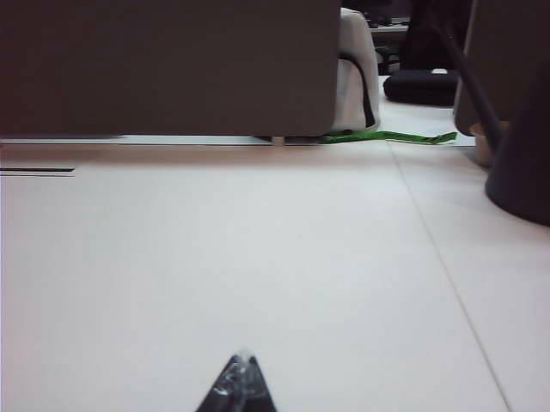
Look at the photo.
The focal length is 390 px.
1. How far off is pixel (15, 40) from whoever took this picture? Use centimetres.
~66.4 centimetres
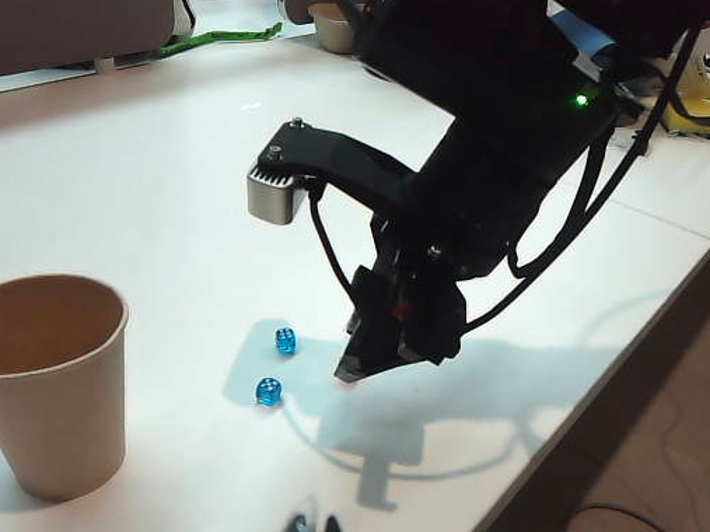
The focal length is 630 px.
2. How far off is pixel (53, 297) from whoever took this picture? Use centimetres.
~31.7 centimetres
